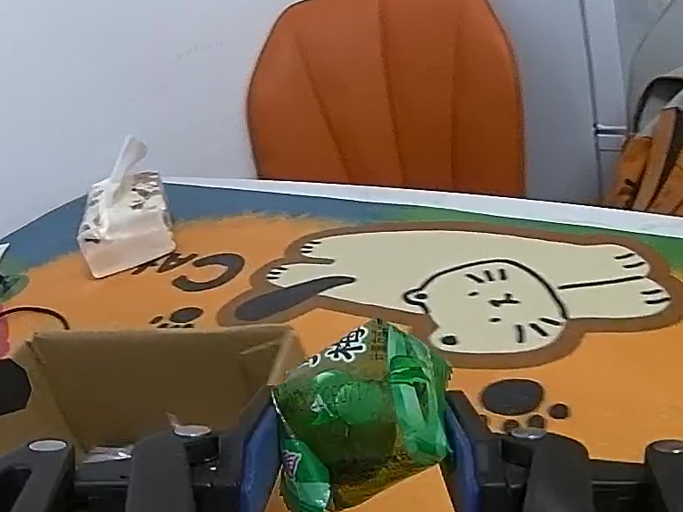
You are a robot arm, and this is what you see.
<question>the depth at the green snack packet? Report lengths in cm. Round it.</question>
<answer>12</answer>
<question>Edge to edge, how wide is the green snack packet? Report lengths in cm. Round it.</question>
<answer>4</answer>
